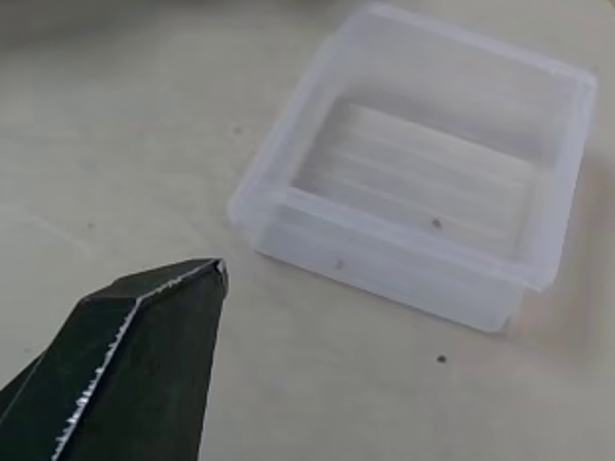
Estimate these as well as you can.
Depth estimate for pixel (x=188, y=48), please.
0.324 m

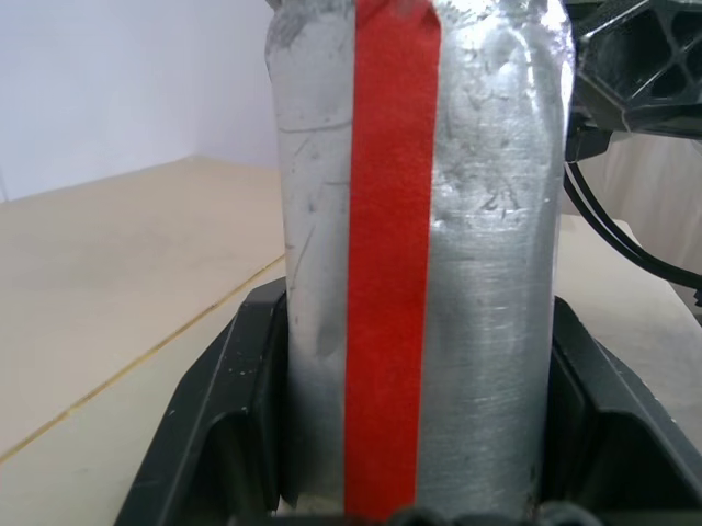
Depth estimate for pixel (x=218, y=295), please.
0.332 m

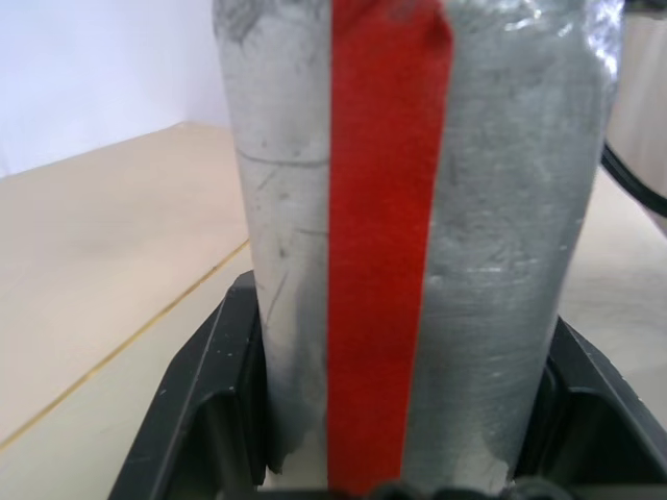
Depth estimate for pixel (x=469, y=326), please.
0.053 m

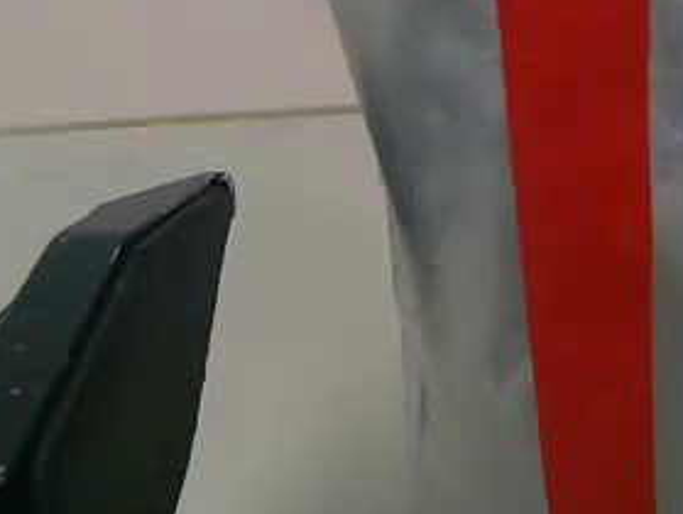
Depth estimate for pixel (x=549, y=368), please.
0.087 m

